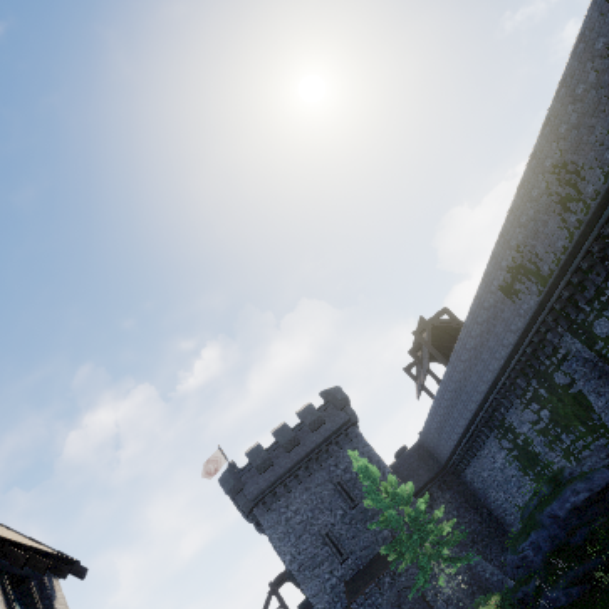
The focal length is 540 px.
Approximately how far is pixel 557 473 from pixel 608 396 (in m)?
4.69

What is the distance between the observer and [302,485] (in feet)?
142

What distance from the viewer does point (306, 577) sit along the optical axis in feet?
133

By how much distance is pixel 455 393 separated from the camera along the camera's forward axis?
35.2 m

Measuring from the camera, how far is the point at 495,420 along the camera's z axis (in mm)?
33776

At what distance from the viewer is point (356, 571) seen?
40678mm

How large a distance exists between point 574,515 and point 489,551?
21.3 m

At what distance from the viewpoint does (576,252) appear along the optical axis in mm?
19670

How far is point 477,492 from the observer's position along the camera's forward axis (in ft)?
145

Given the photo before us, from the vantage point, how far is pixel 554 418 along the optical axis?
94.3 feet

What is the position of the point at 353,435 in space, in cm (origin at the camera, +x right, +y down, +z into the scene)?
(344, 954, 4487)

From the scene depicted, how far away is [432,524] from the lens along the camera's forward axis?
32.5m

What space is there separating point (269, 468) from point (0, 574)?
102 feet

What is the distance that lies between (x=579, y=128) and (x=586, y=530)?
53.0 ft

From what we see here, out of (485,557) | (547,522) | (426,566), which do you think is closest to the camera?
(547,522)

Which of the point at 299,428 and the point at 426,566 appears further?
the point at 299,428

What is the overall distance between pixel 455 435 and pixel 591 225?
78.0 feet

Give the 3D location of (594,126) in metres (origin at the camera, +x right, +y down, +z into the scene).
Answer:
(8.30, -5.31, 15.69)

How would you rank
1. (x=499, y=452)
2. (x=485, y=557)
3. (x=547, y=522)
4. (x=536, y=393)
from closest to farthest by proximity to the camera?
(x=547, y=522), (x=536, y=393), (x=499, y=452), (x=485, y=557)

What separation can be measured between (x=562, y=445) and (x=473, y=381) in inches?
196

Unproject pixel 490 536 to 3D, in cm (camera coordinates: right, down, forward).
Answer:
(1316, 1607, 4427)

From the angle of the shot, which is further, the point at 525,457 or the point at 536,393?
the point at 525,457

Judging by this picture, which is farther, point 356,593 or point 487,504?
point 487,504
